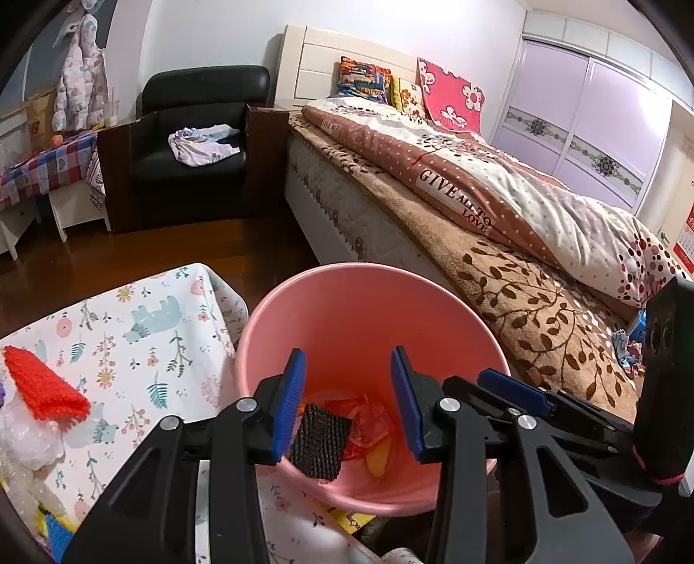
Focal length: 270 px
(1) Please compare the surface at (244, 77) and the surface at (284, 290) and say which is nearer to the camera.
Solution: surface at (284, 290)
(2) From the camera's point of view, is the surface at (289, 510) more than 6 centimetres away? Answer yes or no.
Solution: yes
(3) The surface at (177, 371) — depth in cm? Leave out the unit.
Solution: 17.5
(4) Please identify which of the surface at (487, 258) and the surface at (517, 96) is nearest the camera.
Solution: surface at (487, 258)
(5) please estimate depth for the surface at (494, 326)
In cm, please. Leave out the unit.
Solution: 32.7
